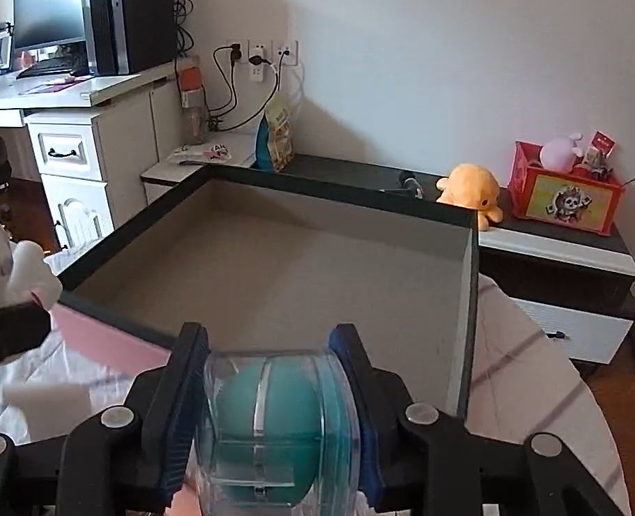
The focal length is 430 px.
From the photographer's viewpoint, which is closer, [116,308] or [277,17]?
[116,308]

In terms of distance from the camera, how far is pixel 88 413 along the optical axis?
213 millimetres

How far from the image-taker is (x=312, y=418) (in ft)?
0.302

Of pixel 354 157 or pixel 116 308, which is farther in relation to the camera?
pixel 354 157

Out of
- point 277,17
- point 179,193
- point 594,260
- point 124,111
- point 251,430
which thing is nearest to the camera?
point 251,430

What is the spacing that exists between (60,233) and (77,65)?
60.1cm

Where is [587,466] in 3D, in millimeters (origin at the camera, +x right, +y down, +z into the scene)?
(180, 138, 216)

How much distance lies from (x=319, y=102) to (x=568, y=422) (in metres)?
1.268

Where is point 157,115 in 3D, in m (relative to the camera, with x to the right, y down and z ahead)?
(-0.492, -0.443, 1.221)

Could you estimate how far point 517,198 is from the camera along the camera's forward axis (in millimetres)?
1149

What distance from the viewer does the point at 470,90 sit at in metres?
1.189

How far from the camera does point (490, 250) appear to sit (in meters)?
1.033

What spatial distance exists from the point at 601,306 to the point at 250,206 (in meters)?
1.064

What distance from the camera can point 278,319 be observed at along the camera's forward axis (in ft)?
1.074

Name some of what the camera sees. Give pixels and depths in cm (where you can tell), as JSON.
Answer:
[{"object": "low dark cabinet", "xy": [558, 268]}, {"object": "box", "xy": [293, 259], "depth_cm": 39.5}]

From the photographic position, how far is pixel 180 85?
1282mm

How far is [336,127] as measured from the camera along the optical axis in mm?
1375

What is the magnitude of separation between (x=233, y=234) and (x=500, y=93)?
109.8 centimetres
